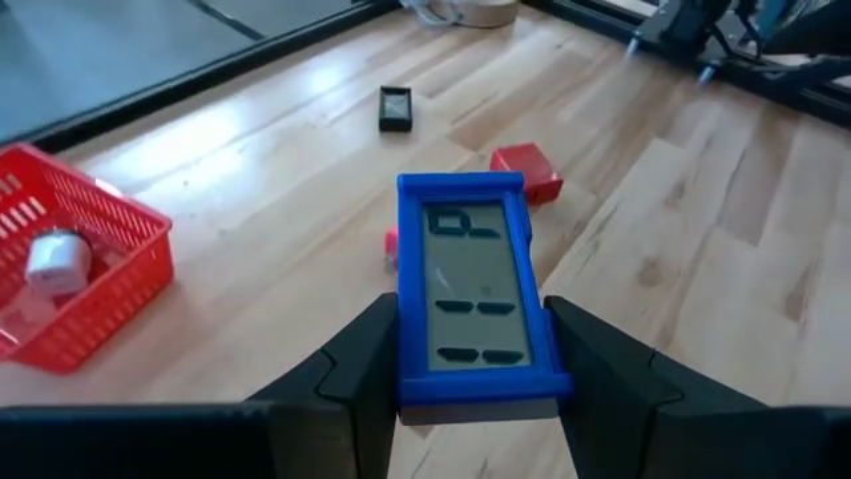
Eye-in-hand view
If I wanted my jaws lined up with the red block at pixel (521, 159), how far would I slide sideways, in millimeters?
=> right by 75 mm
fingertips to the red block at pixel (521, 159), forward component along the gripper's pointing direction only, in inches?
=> roughly 12.0 in
